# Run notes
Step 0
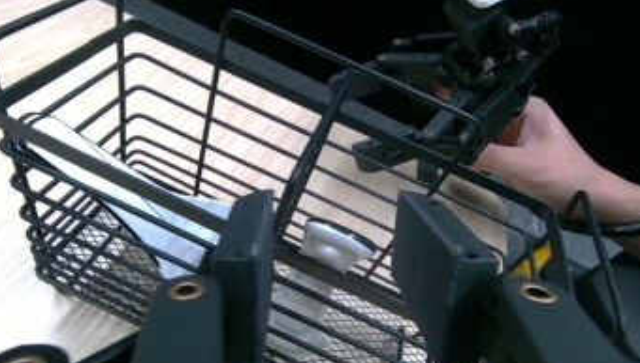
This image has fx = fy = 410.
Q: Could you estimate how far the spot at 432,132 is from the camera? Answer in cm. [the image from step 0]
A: 25.6 centimeters.
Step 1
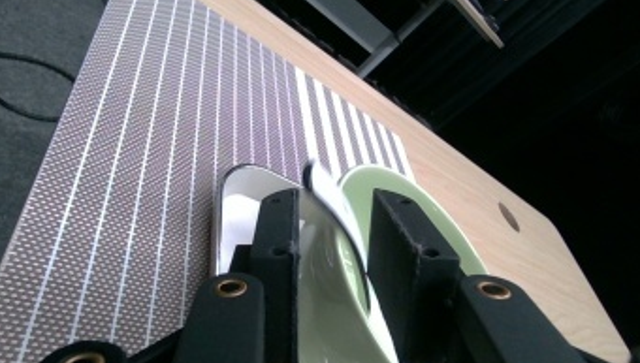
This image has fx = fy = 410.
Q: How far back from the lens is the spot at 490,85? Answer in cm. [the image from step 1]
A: 165.1 centimeters.
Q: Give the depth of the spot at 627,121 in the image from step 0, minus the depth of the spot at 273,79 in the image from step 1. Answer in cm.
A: 78.8 centimeters.
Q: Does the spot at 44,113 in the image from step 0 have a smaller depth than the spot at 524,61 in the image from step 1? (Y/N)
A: Y.
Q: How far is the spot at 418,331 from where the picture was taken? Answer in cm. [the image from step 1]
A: 8.0 centimeters.
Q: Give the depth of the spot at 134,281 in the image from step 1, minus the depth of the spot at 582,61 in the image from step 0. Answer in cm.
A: -91.3 centimeters.
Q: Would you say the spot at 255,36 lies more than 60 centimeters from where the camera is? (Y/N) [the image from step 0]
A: Y.
